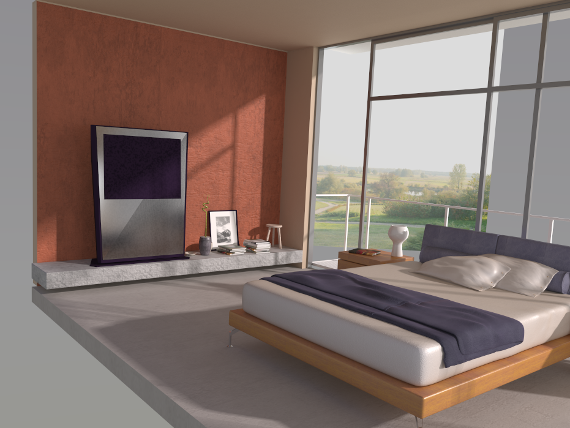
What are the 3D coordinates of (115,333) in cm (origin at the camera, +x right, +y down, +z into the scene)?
(-148, 104, 471)

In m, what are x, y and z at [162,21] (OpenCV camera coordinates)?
(-1.48, -2.33, 6.59)

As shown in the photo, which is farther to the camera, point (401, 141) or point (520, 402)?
point (401, 141)

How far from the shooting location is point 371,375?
3286 mm

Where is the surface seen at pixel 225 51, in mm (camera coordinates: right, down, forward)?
(-815, -2211, 7387)

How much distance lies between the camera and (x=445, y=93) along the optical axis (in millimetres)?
6123

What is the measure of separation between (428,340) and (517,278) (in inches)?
71.1

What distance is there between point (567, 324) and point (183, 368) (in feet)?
9.65

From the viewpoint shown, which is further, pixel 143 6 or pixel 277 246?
pixel 277 246

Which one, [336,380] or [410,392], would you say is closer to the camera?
[410,392]

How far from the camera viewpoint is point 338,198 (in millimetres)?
24759

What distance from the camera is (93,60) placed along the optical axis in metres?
6.31

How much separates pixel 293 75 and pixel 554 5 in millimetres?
3707

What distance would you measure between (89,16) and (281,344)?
4.51 metres

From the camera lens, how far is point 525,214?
544 centimetres

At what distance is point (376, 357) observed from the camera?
330 cm

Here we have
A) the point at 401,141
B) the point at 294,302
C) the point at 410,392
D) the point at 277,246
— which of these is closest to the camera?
the point at 410,392

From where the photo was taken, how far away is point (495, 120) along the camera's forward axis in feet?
79.8

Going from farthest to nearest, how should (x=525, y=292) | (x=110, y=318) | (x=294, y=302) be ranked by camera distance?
(x=110, y=318)
(x=525, y=292)
(x=294, y=302)

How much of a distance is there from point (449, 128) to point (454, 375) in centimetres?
2252

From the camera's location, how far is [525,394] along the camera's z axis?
12.6 ft

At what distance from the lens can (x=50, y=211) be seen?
6.18m

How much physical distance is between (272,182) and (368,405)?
4.95m
